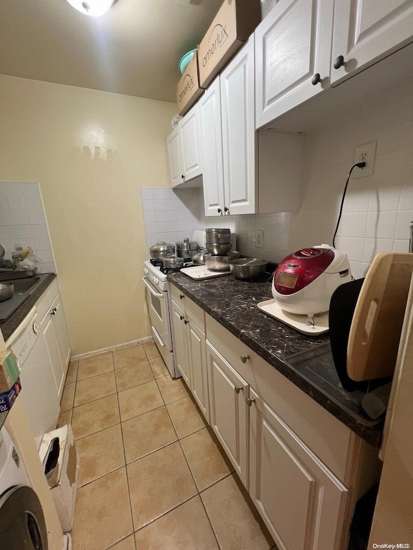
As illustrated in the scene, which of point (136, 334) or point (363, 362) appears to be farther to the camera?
point (136, 334)

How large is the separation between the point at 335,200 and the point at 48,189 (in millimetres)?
2189

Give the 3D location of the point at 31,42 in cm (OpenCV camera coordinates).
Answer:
(-110, -146, 139)

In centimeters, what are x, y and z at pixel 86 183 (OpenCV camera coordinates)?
(-109, -83, 202)

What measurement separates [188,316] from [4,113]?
211 cm

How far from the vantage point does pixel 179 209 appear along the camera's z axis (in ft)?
7.98

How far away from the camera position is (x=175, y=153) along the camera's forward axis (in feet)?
6.75

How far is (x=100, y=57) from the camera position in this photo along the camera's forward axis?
1555 mm

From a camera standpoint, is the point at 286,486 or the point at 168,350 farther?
the point at 168,350

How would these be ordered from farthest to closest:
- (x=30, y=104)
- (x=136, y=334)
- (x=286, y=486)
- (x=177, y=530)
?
(x=136, y=334)
(x=30, y=104)
(x=177, y=530)
(x=286, y=486)

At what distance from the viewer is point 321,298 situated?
0.80m

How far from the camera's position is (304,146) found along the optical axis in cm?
122

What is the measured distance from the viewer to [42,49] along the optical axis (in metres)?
1.45

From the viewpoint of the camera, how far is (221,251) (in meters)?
1.63

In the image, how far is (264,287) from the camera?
1.25 metres

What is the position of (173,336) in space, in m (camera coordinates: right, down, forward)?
(-0.26, 0.49, 1.76)

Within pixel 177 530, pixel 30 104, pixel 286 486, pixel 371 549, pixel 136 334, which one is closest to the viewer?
pixel 371 549

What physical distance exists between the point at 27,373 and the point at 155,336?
1259 mm

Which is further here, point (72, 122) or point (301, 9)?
point (72, 122)

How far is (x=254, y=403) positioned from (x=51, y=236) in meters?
2.11

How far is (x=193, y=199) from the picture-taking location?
2484 millimetres

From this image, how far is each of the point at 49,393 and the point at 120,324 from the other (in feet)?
3.51

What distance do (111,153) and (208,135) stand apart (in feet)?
3.52
